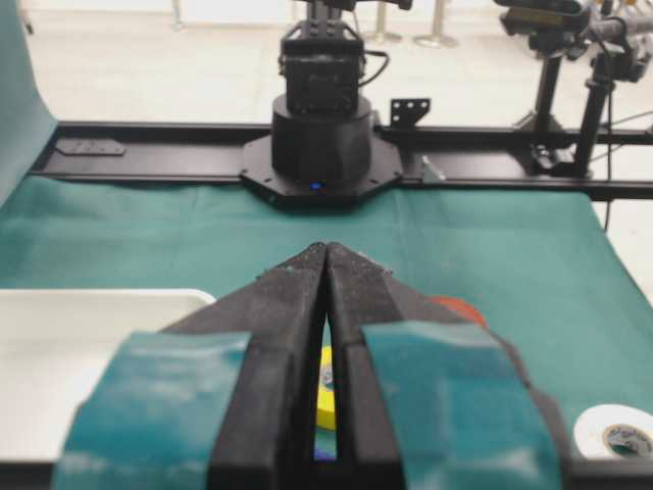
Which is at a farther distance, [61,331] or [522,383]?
[61,331]

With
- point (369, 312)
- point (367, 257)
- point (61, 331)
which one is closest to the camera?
point (369, 312)

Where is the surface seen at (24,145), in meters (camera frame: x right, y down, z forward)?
(-0.381, -0.123, 0.843)

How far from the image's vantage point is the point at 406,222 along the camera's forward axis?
752mm

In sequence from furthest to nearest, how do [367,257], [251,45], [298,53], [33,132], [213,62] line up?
1. [251,45]
2. [213,62]
3. [33,132]
4. [298,53]
5. [367,257]

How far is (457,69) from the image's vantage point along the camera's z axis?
3846mm

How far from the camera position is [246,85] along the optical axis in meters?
3.522

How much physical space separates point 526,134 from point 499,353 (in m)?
0.943

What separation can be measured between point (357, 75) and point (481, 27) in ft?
14.176

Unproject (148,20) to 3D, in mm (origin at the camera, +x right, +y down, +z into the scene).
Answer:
(-1231, -1592, 4709)

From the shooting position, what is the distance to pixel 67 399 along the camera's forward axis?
1.672 feet

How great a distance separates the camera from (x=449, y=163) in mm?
894

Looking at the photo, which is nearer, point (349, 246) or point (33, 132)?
point (349, 246)

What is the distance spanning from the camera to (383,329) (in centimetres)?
10.2

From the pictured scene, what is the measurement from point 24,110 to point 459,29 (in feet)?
14.025

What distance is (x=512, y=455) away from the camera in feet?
0.237

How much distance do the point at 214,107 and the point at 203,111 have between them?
0.264 ft

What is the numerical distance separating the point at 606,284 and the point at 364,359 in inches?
24.75

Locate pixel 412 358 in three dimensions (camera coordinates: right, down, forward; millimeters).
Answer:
(13, 17, 92)

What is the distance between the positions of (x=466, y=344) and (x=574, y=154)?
0.910 meters

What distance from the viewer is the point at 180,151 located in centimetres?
91.2

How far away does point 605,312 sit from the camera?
24.14 inches
